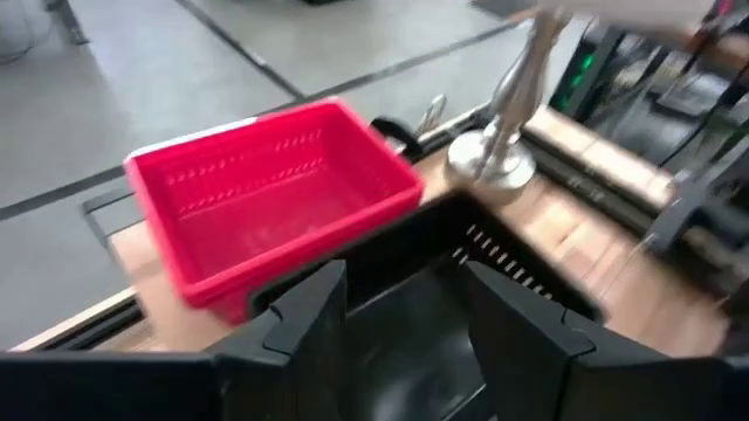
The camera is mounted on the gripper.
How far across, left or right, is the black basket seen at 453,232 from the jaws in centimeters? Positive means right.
4.3
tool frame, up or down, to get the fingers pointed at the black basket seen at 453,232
down
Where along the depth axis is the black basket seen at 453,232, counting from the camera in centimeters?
26.5
